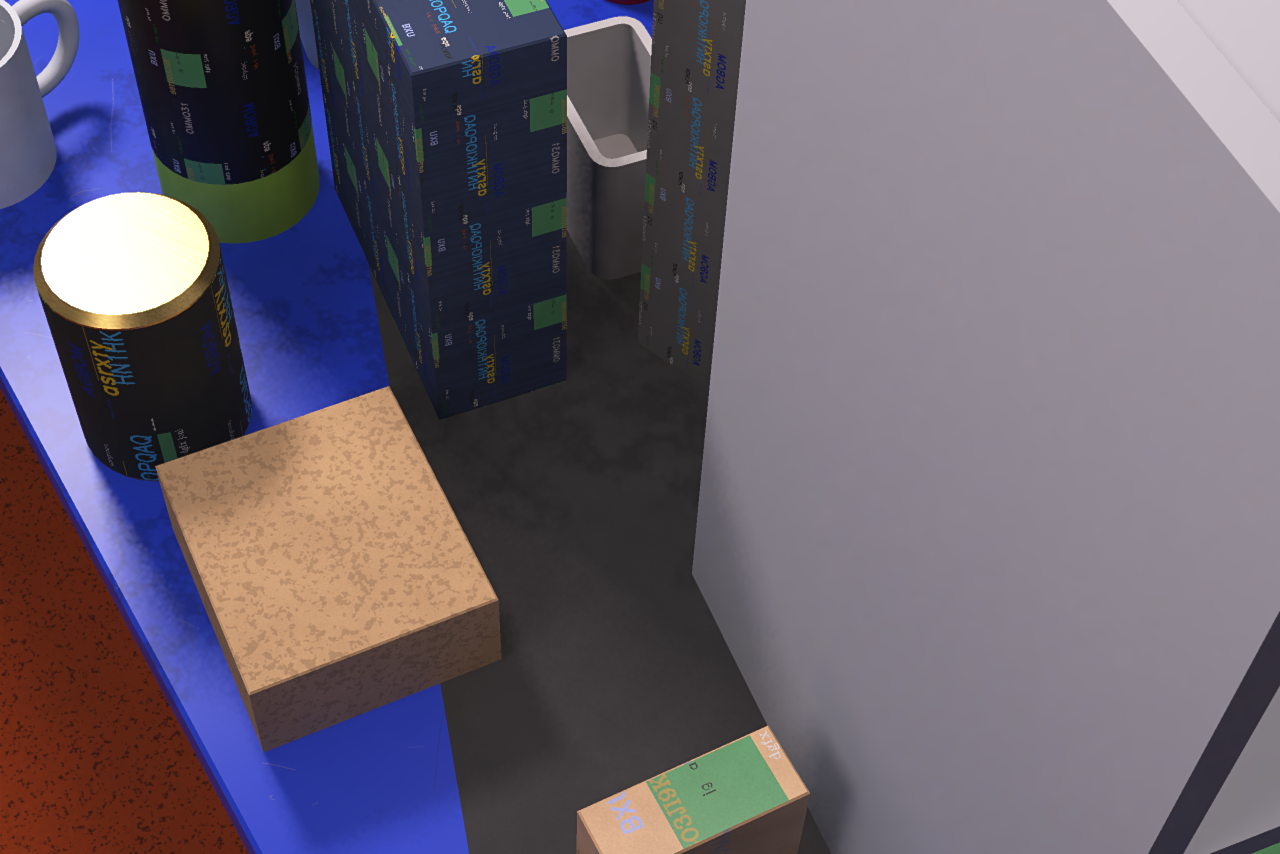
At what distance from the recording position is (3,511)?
1.713m

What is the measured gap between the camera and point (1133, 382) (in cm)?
43.5

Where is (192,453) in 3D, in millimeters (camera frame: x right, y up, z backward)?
(-184, -11, -810)

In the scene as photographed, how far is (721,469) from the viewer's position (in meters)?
0.752

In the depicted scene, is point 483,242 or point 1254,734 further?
point 483,242

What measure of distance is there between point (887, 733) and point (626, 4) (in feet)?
1.713

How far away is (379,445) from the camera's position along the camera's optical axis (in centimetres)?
81.4

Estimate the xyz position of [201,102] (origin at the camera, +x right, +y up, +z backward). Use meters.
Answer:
(-0.194, 0.143, -0.870)

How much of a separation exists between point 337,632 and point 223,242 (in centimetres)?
26.2

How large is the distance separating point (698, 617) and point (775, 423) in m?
0.170

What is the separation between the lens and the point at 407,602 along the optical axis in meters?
0.769

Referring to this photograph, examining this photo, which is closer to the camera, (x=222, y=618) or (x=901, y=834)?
(x=901, y=834)

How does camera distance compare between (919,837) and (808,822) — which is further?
(808,822)

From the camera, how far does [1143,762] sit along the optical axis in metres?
0.484

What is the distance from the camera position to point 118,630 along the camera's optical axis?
1.644 metres

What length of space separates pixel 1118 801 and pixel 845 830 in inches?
9.49

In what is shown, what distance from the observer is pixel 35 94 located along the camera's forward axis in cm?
93.5
